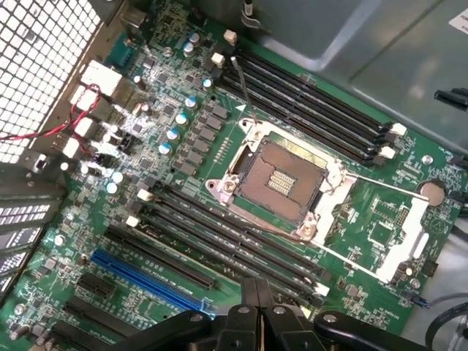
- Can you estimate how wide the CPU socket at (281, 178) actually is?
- 0.087 m
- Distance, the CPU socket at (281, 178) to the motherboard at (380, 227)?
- 0.090 m
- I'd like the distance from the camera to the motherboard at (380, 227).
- 0.233 m
